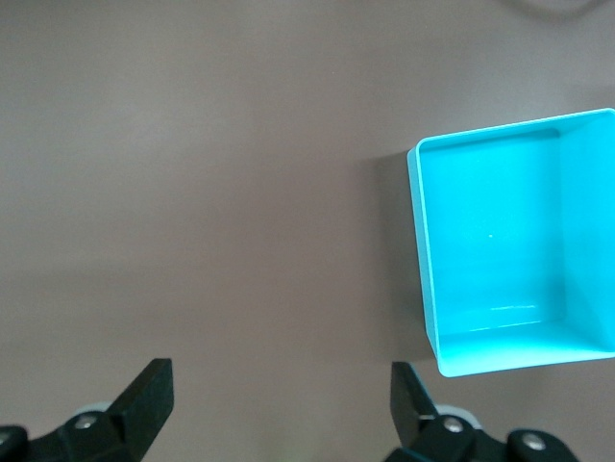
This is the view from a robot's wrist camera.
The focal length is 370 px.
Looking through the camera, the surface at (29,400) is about 0.642 metres away.
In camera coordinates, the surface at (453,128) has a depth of 0.539 metres.
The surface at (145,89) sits 0.544 metres from the camera.
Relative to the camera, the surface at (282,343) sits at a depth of 0.607 metres.
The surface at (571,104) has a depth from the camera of 0.526 metres.
